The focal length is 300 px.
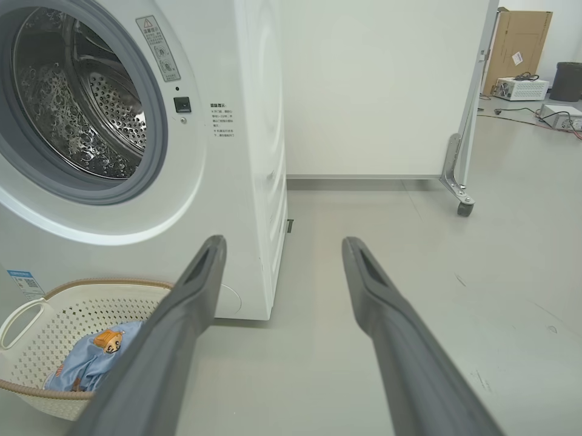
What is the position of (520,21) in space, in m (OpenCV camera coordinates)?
(1.749, -1.500, 2.385)

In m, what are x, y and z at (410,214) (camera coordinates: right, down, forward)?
(0.394, -0.013, 1.020)

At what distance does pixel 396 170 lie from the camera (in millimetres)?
1093

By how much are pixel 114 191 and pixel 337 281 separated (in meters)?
0.530

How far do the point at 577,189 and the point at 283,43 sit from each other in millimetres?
1179

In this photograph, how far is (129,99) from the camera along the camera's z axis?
75.8 cm

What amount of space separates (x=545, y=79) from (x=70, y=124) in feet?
11.074

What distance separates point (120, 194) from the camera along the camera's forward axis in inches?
19.42

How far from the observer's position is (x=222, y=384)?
51.7 cm

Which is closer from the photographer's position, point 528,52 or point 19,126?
point 19,126

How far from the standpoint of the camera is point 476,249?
846 mm

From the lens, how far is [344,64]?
3.065 ft

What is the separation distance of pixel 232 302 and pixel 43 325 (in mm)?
352

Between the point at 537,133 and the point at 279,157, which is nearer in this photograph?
the point at 279,157

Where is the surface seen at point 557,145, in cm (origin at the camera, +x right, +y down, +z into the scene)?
(133.4, -36.3, 155.3)

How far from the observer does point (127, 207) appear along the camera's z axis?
50.6 centimetres

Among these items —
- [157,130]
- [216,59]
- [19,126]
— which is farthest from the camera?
[19,126]

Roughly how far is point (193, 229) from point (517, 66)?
3.093m

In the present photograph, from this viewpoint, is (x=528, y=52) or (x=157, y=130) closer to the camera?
(x=157, y=130)

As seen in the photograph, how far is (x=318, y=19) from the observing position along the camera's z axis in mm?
880

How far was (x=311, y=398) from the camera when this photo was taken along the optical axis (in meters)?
0.496

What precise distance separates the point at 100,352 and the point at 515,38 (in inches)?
129.21

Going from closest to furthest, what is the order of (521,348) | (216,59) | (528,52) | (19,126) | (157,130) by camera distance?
(216,59) → (157,130) → (19,126) → (521,348) → (528,52)
